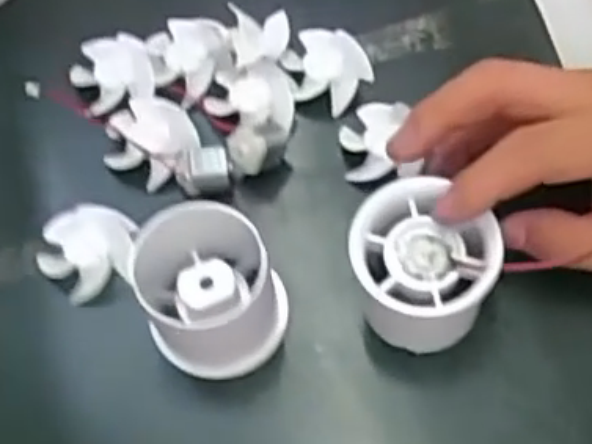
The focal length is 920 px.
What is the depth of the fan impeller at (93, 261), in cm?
39.4
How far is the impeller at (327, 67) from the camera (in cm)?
42.6
